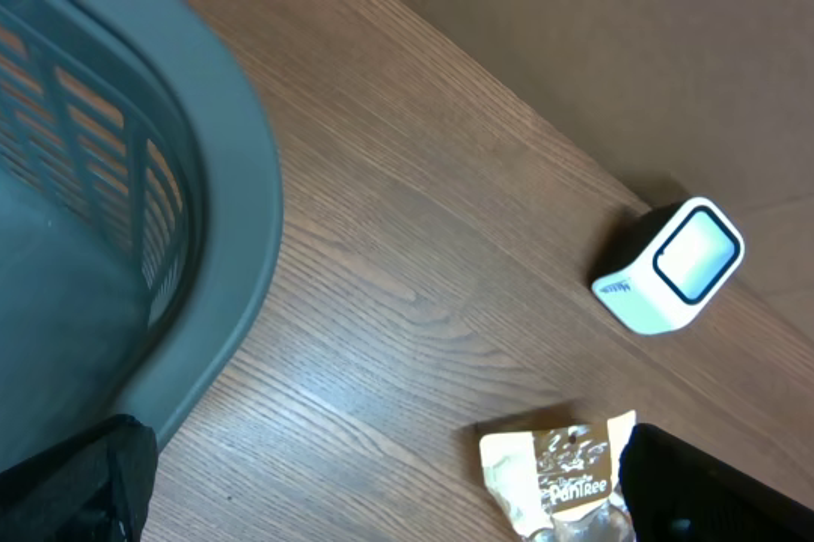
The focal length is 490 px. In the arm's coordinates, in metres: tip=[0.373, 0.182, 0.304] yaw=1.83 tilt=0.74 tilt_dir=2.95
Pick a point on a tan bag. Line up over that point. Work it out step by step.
Tan bag: pixel (555, 467)
Where the gripper would land: (233, 385)
Offset right in the picture ~ 0.266 m
Offset up in the picture ~ -0.069 m
Picture right, in the arm's axes = (cos(yaw), sin(yaw)) = (cos(1.83), sin(1.83)) = (-0.256, 0.967)
Picture up, in the arm's axes = (-sin(yaw), cos(yaw)) = (-0.967, -0.256)
Move = offset right * picture right + offset up * picture up = 0.266 * (-0.256, 0.967) + (-0.069) * (-0.967, -0.256) = (-0.001, 0.275) m
New position = tip + move = (0.373, 0.182) + (-0.001, 0.275) = (0.372, 0.457) m
Length of the move = sqrt((-0.001)**2 + 0.275**2) = 0.275 m
Lined up before moving (within 0.02 m)? 0.275 >= 0.02, so no
